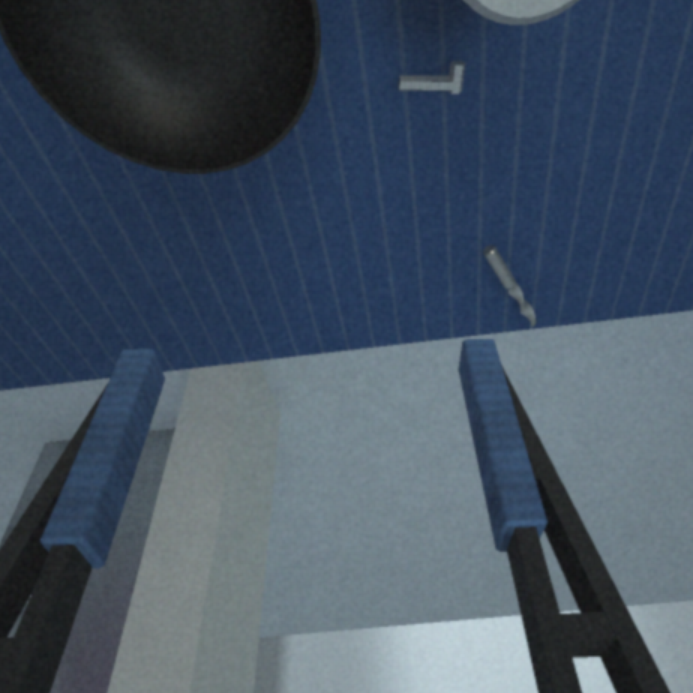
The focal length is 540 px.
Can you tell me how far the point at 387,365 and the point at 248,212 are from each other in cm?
158.7

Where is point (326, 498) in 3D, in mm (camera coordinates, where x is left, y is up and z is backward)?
(94, -751, -2725)

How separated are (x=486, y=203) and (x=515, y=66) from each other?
10.3cm

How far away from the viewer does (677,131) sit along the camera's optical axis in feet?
1.218

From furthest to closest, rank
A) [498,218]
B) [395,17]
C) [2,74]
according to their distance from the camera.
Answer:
[498,218]
[2,74]
[395,17]

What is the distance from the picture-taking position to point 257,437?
1842 millimetres

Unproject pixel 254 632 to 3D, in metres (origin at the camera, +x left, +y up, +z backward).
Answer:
(0.261, -0.820, -1.610)

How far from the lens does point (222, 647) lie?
4.503ft

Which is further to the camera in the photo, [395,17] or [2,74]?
[2,74]

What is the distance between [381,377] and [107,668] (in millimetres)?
1238

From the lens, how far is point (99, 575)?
188.9cm

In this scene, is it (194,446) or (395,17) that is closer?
(395,17)

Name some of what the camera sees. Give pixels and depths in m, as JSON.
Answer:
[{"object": "bowl", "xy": [158, 24], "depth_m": 0.321}, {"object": "hex key", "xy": [435, 81], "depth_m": 0.340}]

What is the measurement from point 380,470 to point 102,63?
2.345 metres

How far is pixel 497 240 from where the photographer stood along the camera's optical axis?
0.442m

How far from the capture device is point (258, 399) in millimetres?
1906

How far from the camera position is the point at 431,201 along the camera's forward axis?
0.415m

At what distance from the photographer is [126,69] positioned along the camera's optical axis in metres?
0.336
